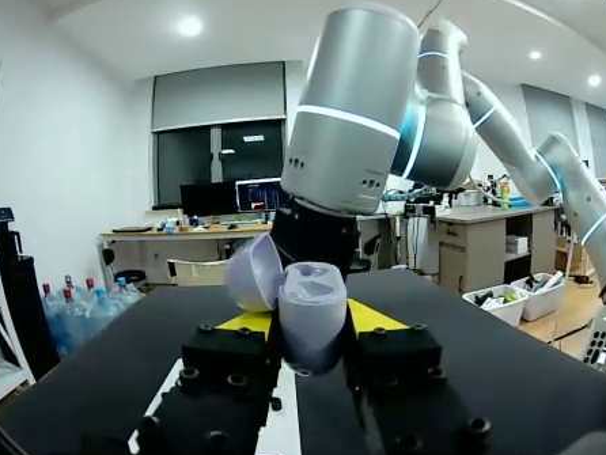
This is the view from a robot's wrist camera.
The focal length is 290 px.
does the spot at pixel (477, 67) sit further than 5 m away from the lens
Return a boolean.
False
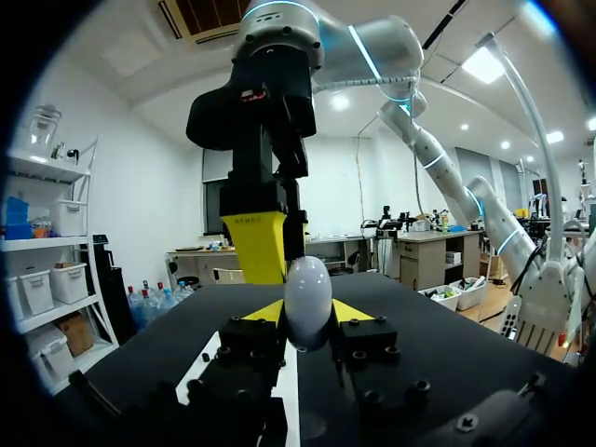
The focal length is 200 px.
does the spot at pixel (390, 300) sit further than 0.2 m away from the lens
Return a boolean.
True
